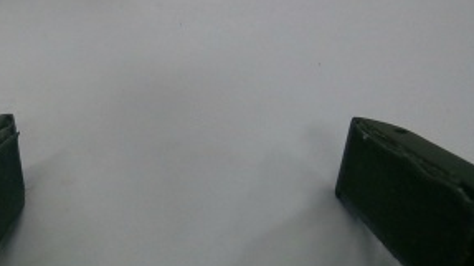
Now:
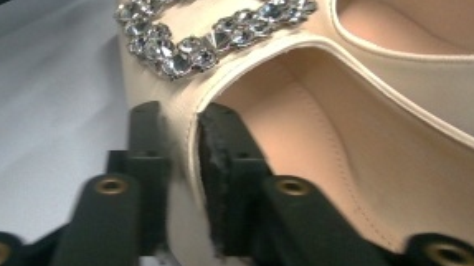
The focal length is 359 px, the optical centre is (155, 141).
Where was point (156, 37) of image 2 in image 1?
out of view
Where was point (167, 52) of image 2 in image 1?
out of view
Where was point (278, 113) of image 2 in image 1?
out of view
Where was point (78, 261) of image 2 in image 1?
on the gripper
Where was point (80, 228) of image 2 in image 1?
on the gripper
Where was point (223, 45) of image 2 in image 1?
out of view
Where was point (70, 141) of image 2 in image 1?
out of view
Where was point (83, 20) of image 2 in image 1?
out of view
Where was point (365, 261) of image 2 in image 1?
on the gripper
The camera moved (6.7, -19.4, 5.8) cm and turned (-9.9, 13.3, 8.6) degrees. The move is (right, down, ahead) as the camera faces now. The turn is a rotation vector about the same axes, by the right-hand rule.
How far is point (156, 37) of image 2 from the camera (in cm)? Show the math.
In image 1: out of view, so can't triangulate
Depth ≈ 11.7 cm
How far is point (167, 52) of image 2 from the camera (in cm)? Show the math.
In image 1: out of view, so can't triangulate
Depth ≈ 11.3 cm
